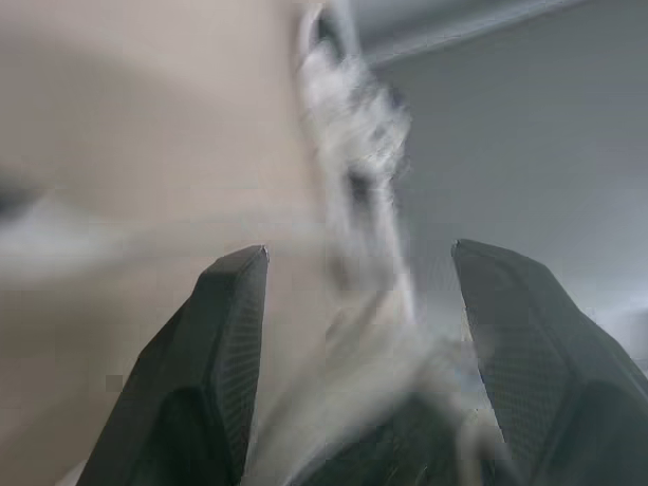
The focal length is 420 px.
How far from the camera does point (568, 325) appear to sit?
0.213ft

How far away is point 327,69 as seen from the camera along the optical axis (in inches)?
14.27

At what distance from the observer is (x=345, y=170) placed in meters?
0.37

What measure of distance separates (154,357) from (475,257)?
68 mm

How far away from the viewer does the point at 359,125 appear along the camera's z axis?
361mm

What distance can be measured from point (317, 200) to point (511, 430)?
0.30 metres

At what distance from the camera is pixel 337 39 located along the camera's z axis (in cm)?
40.6

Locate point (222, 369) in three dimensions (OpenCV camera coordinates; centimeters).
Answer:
(-1.6, 2.0, 6.5)

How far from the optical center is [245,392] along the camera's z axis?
0.08 m

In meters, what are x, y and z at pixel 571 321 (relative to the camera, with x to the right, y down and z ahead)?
(0.039, 0.013, 0.065)

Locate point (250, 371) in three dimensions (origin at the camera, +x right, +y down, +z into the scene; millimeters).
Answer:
(-14, 25, 81)

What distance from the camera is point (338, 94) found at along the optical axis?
361mm

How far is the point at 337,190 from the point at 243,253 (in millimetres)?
280

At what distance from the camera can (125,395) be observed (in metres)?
0.06

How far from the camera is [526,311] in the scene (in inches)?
2.74

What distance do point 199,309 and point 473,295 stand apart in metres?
0.06
